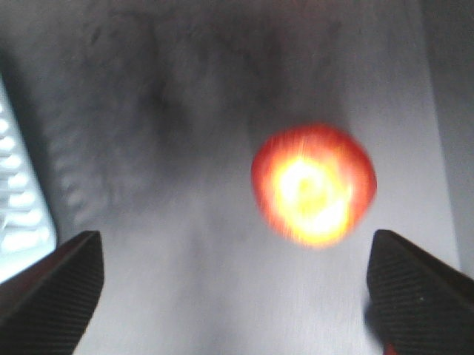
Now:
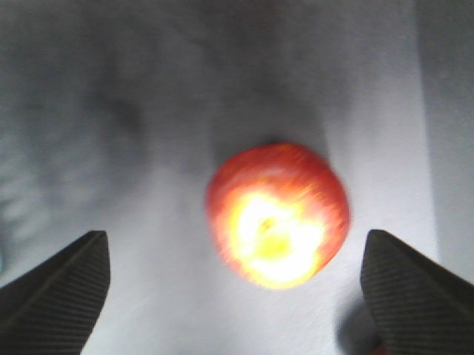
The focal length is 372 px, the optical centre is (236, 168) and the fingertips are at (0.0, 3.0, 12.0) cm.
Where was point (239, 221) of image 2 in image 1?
[282, 180]
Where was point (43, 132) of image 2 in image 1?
[103, 129]
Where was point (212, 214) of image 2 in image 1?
[258, 177]
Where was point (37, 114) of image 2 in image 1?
[98, 114]
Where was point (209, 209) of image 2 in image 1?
[256, 174]
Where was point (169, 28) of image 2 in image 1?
[216, 41]
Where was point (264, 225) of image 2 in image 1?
[303, 185]
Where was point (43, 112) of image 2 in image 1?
[104, 113]
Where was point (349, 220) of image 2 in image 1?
[374, 187]
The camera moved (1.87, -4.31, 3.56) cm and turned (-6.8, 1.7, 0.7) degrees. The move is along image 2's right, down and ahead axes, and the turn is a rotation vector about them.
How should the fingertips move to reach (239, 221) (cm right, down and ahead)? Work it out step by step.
Match in image 1: (282, 180)
Lens distortion: small
With the camera's turn undone = (282, 180) rotated by (6.8, -1.7, -0.7) degrees = (271, 135)
Disparity in y = 135 - 221 = -86 px
Pixels from centre = 135 - 168 = -33 px
Depth = (focal length * move down - pixels from centre * move ahead) / disparity = (372 * (-4.31) - (-33) * 3.56) / (-86) = (-1603.32 - (-117.48)) / (-86) = -1485.84 / (-86) = 17.3 cm
Right of the camera = (x - centre x) * depth / focal length = (239 - 236) * 17.3 / 372 = 0.1 cm
Down from the camera = (y - centre y) * depth / focal length = (221 - 168) * 17.3 / 372 = 2.5 cm
Offset = (right, down, depth) - fingertips = (0.1, 2.5, 17.3) - (0.0, 3.0, 12.0) = (0.1, -0.5, 5.3) cm
Between the fingers? no
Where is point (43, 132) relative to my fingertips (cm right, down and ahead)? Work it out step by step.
Match in image 1: (103, 129)
Lens distortion: small
With the camera's turn undone = (103, 129) rotated by (6.8, -1.7, -0.7) degrees = (87, 85)
Disparity in y = 85 - 132 = -47 px
Pixels from centre = 85 - 168 = -83 px
Depth = (focal length * move down - pixels from centre * move ahead) / disparity = (372 * (-4.31) - (-83) * 3.56) / (-47) = (-1603.32 - (-295.48)) / (-47) = -1307.84 / (-47) = 27.8 cm
Right of the camera: about -14.3 cm
Down from the camera: about -2.6 cm
Offset = (right, down, depth) - fingertips = (-14.3, -2.6, 27.8) - (0.0, 3.0, 12.0) = (-14.3, -5.6, 15.8) cm
Between the fingers? no
